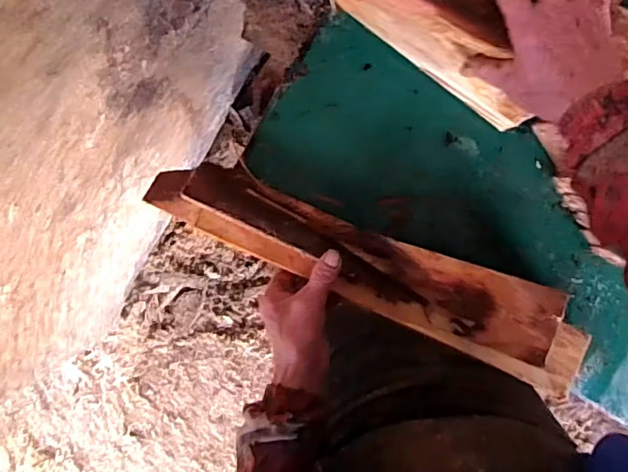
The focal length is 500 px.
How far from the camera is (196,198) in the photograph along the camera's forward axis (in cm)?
50.0

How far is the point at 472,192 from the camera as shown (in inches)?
21.27

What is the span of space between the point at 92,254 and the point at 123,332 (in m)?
0.487

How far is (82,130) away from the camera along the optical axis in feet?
2.035

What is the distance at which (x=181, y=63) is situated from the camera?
0.813m

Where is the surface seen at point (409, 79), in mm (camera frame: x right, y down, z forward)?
(102, -167, 532)

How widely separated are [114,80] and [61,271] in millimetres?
333

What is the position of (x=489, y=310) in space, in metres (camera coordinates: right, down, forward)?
(0.172, 0.073, 0.492)

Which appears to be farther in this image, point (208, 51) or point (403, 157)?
point (208, 51)

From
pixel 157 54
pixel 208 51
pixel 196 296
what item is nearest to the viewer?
pixel 157 54

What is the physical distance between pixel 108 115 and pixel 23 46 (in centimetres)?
21.9

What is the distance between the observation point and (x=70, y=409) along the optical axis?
1353 mm

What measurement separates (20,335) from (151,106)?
0.406 metres

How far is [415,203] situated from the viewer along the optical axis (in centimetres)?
54.8

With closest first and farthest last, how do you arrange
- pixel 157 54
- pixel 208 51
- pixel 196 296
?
pixel 157 54, pixel 208 51, pixel 196 296

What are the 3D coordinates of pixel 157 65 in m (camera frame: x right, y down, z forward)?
(-0.226, -0.247, 0.724)

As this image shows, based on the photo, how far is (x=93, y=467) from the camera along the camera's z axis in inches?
53.86

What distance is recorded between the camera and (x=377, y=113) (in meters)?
0.541

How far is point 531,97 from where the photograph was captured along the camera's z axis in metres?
0.419

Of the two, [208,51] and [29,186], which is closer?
[29,186]

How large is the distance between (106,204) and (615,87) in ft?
2.415

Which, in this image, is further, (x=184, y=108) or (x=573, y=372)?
(x=184, y=108)

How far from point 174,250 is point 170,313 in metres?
0.176
